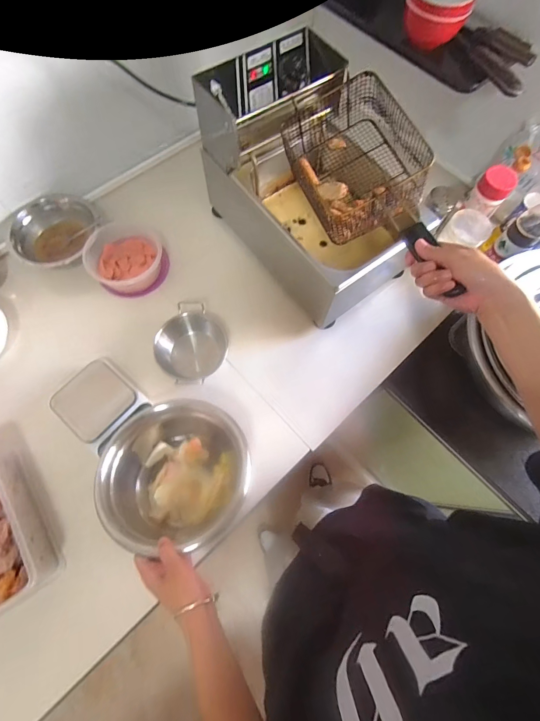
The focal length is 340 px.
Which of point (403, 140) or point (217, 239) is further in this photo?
point (217, 239)

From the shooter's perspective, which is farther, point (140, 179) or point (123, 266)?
point (140, 179)

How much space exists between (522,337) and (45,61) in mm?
922

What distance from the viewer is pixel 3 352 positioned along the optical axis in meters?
0.69

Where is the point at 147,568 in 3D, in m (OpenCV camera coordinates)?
(-0.163, 0.276, 0.454)

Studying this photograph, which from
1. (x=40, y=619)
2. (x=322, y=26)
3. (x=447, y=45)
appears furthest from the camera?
(x=322, y=26)

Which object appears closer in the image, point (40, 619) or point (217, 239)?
point (40, 619)

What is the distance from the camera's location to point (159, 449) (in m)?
0.61

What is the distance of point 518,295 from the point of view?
0.37 metres

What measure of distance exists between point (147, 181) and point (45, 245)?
0.28 m

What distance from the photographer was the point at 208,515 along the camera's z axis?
22.28 inches

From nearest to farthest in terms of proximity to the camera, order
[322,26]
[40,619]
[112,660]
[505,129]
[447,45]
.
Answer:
[40,619]
[447,45]
[505,129]
[322,26]
[112,660]

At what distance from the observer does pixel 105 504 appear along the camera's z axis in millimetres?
507

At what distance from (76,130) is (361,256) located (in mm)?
659

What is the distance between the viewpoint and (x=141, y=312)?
827 millimetres

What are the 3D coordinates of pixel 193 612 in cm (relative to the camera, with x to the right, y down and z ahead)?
(-9.2, 30.4, 41.4)

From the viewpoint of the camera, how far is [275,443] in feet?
2.15

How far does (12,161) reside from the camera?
693 mm

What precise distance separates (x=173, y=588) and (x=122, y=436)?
22.7 cm

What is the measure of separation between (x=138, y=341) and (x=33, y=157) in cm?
42.6

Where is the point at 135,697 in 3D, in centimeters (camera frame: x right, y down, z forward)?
(-44.5, 111.1, 113.1)

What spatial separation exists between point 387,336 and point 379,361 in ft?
0.19

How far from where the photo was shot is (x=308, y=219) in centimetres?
73.3
